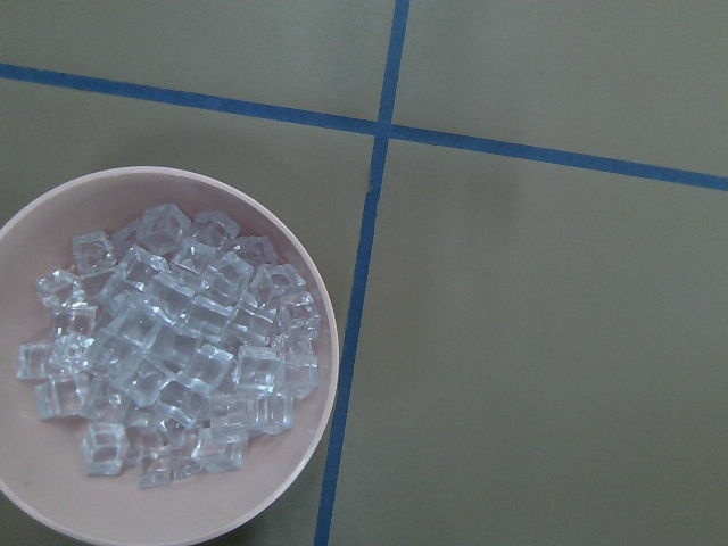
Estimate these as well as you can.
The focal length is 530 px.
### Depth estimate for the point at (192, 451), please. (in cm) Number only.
32.5

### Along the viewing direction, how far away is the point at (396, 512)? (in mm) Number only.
377

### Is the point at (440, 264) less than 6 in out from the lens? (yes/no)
No

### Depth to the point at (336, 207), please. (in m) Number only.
0.375

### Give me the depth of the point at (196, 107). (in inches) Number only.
14.6

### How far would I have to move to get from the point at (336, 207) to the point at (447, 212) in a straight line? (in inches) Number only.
3.2

